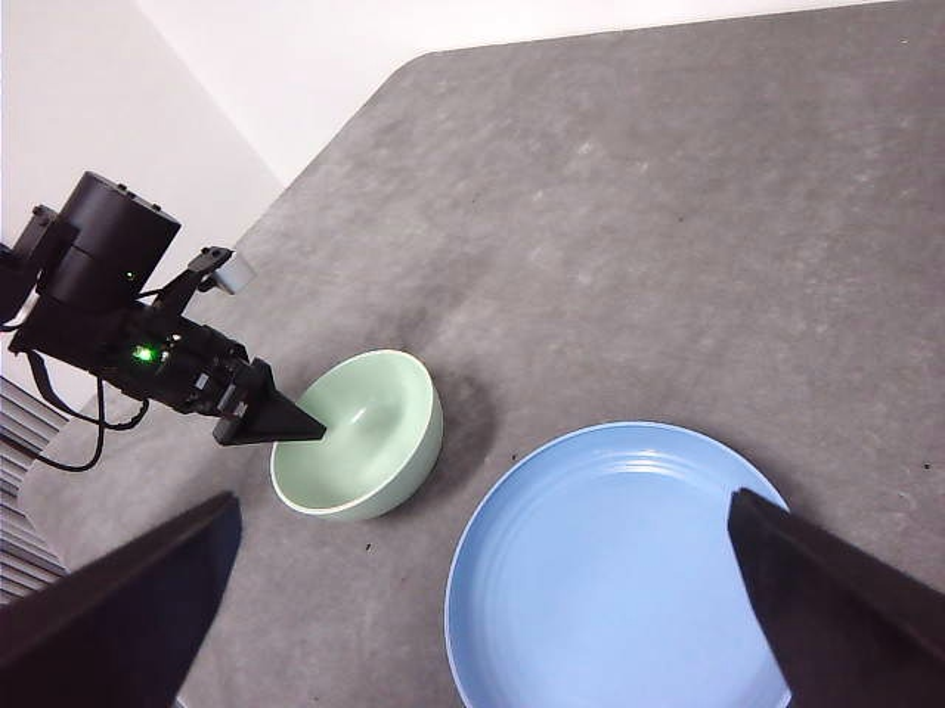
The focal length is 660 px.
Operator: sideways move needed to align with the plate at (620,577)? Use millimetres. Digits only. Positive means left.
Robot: -76
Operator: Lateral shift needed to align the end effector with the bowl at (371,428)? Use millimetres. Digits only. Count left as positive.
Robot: 91
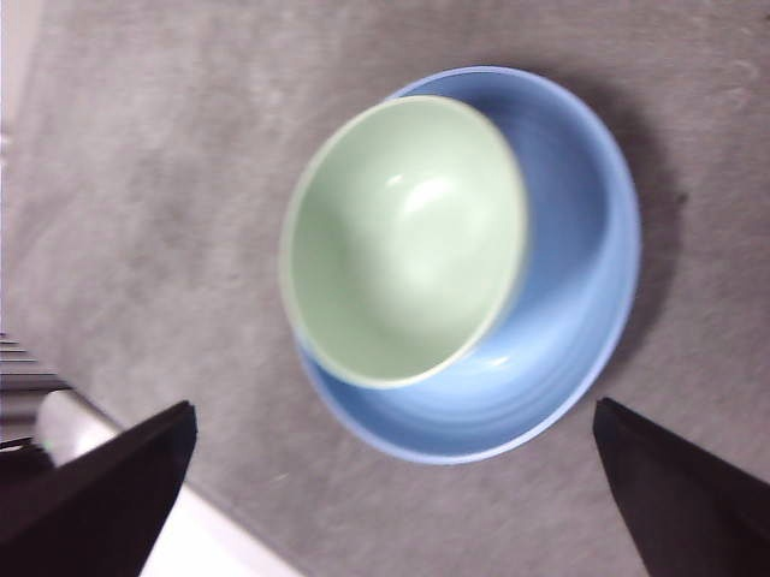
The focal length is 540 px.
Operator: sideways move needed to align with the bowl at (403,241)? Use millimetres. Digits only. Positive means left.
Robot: -5
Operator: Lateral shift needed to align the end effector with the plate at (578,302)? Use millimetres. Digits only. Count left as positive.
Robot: -87
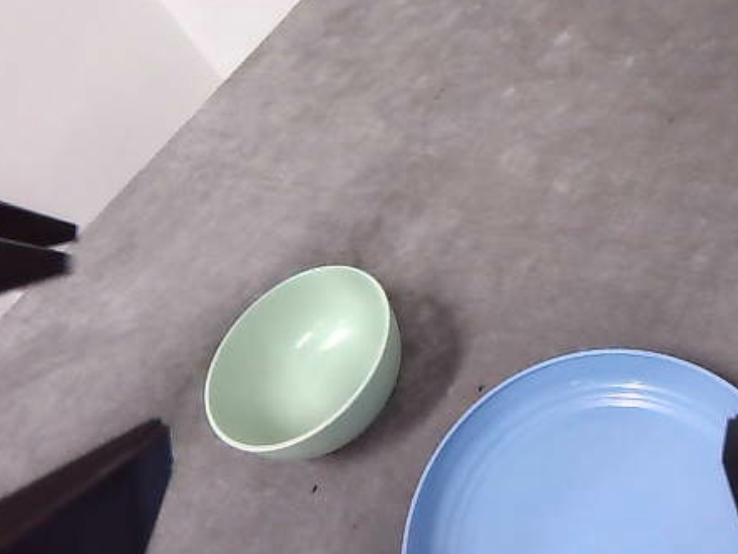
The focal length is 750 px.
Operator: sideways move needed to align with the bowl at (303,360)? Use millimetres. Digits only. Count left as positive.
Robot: 102
